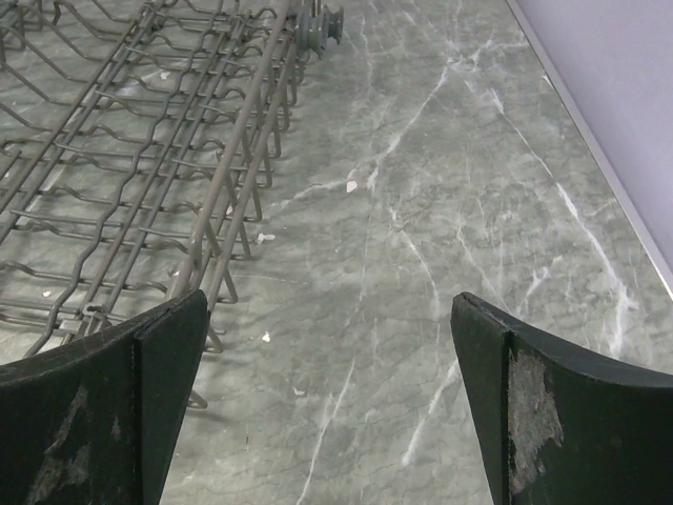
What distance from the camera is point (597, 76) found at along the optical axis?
36.9cm

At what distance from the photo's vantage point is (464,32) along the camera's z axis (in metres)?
0.405

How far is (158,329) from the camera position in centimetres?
10.6

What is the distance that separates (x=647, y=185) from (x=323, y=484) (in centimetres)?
33.0

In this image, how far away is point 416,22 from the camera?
1.340ft

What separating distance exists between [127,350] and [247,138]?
246 millimetres

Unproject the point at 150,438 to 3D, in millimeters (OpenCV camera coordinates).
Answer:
(-49, 47, 103)

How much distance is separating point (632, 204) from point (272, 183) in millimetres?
282

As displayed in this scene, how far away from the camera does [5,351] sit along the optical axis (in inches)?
8.85

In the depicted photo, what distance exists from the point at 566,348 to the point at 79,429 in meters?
0.100

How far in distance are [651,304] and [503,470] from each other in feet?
0.729

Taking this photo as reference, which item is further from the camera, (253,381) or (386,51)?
(386,51)

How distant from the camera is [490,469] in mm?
114

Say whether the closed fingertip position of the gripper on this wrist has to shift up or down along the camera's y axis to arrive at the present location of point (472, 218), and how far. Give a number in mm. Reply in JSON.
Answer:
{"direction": "up", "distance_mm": 39}

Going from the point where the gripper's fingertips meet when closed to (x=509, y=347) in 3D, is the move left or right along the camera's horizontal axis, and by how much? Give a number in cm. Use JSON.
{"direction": "right", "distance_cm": 4.4}

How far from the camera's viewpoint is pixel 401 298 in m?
0.255

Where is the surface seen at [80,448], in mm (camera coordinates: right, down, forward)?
(-48, 36, 75)

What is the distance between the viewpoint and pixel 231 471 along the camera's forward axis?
20.2 cm

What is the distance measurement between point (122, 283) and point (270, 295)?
0.295 feet

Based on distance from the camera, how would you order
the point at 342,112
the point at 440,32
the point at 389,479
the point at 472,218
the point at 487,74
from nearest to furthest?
the point at 389,479 < the point at 472,218 < the point at 342,112 < the point at 487,74 < the point at 440,32

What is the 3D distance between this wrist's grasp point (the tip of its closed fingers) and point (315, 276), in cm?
11.1

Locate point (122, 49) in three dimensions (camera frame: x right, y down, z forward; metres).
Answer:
(-0.196, -0.177, 0.362)

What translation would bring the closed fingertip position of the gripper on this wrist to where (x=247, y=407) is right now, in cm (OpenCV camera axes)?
(-4.8, 6.7, 6.8)

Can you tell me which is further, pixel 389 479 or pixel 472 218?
pixel 472 218

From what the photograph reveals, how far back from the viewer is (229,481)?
200mm

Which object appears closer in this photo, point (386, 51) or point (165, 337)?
point (165, 337)

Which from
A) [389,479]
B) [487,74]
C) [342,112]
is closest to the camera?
[389,479]
